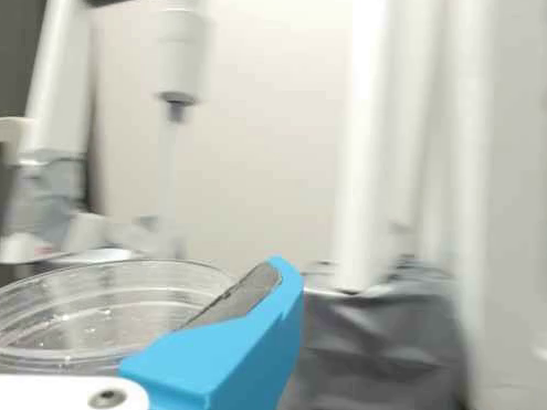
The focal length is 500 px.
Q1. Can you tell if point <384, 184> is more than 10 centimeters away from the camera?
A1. yep

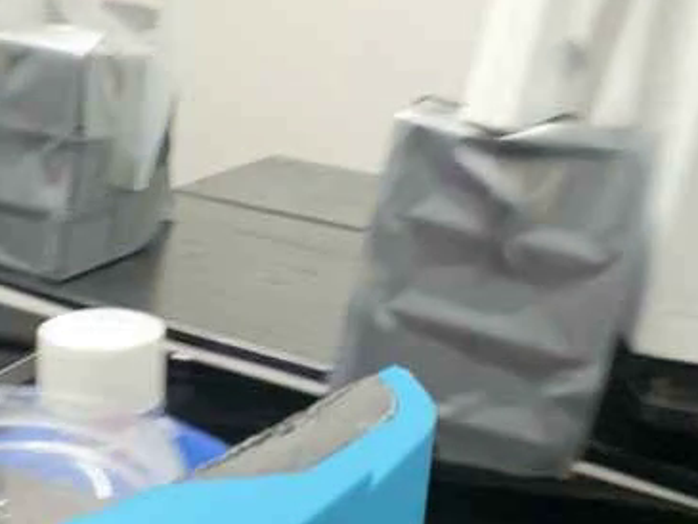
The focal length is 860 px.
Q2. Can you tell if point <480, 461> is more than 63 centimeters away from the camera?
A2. nope

